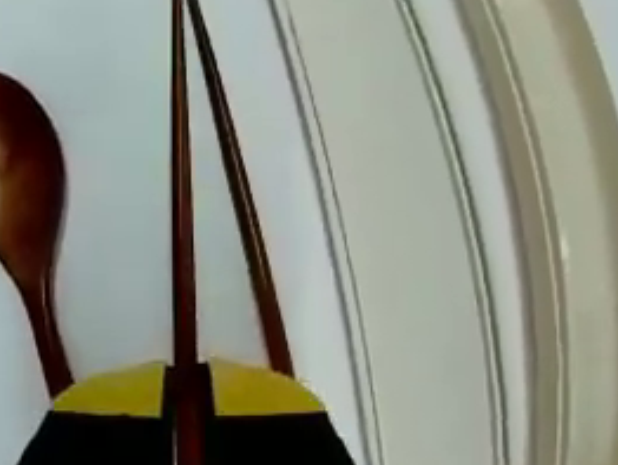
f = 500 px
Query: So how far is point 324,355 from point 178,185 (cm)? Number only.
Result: 7.4
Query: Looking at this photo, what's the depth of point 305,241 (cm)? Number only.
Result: 16.6
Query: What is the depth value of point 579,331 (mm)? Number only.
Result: 176
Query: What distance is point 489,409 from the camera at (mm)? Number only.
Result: 172
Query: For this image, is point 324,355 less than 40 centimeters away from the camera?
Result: yes
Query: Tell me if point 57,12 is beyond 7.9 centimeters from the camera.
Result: yes
